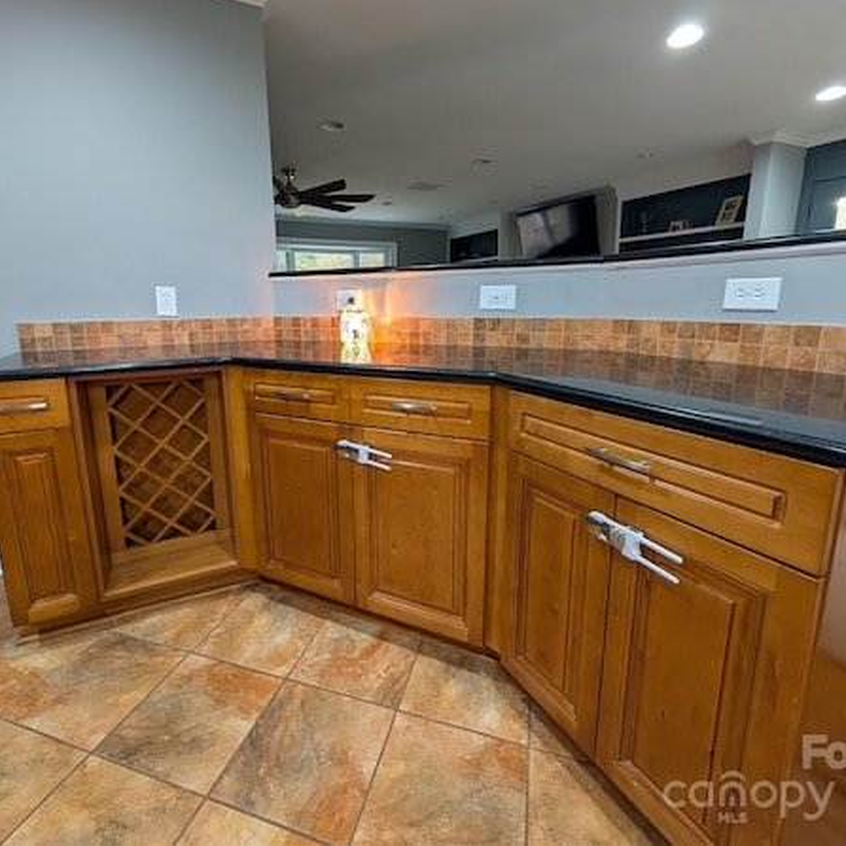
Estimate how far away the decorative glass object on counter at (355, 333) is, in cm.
177.6
